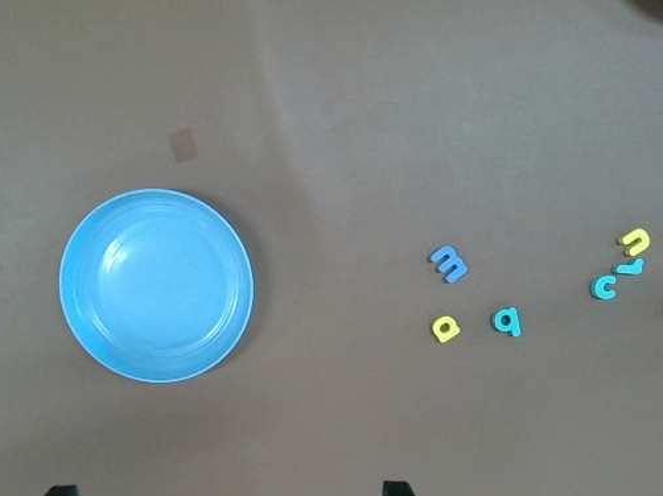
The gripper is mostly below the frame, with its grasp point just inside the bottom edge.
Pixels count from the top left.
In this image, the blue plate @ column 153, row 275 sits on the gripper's left.
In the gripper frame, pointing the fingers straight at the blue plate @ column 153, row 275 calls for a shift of 10.7cm to the left and 5.5cm up.
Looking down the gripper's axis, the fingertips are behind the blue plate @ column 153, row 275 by 37.7cm.
